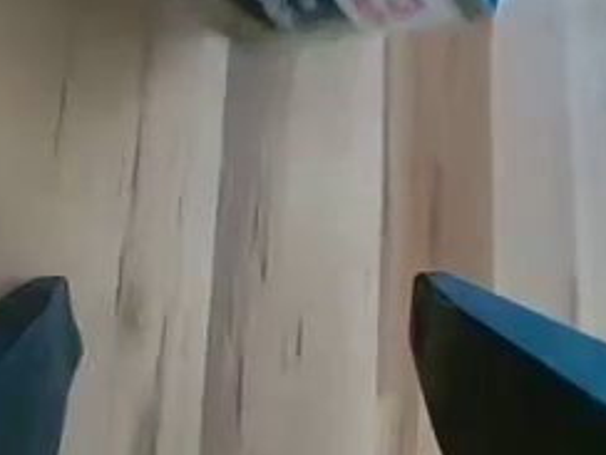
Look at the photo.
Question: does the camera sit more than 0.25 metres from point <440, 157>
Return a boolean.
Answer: false

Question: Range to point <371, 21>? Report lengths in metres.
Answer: about 0.123 metres

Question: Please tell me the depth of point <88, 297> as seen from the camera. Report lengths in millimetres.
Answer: about 109 millimetres

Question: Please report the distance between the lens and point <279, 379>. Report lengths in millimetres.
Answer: about 135 millimetres

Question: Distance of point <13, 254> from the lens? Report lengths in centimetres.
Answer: about 10.1 centimetres

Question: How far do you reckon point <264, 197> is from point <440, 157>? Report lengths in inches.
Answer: about 2.2 inches

